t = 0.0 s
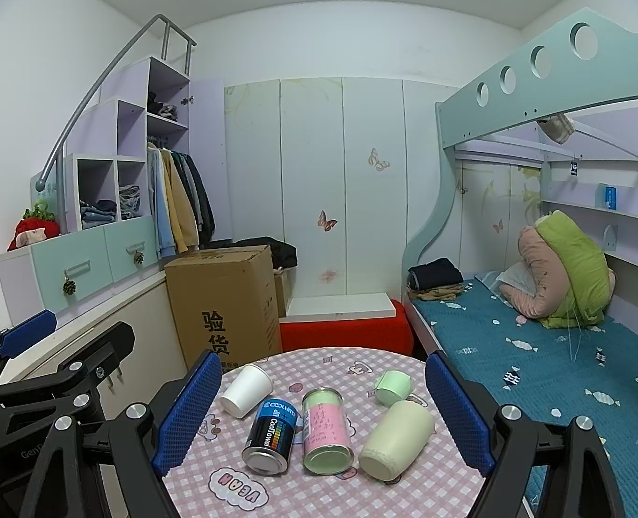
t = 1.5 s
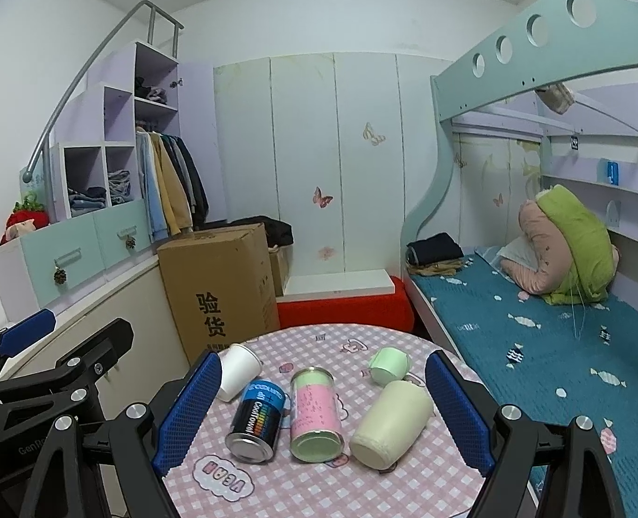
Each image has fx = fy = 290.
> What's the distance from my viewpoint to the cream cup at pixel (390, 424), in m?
~0.287 metres
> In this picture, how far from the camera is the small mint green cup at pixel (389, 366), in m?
~0.423 metres
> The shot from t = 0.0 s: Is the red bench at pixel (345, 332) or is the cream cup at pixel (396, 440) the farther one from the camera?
the red bench
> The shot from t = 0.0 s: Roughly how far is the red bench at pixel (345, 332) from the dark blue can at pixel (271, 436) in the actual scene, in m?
~1.261 metres
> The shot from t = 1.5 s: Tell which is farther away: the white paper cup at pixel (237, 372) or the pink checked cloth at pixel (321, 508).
the white paper cup
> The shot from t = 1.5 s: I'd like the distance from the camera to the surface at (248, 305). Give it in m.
~1.198 metres
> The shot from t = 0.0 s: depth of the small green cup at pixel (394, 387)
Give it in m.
~0.444 metres
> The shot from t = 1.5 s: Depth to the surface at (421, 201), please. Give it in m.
~1.742 metres
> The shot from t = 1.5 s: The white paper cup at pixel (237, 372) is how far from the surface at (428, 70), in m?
~1.981 metres
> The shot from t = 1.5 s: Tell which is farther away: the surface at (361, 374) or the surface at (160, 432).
the surface at (361, 374)
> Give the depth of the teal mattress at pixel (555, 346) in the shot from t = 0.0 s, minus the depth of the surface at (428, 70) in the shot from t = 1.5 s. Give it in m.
-0.567 metres
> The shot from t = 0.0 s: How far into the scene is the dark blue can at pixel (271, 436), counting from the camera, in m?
~0.335 metres
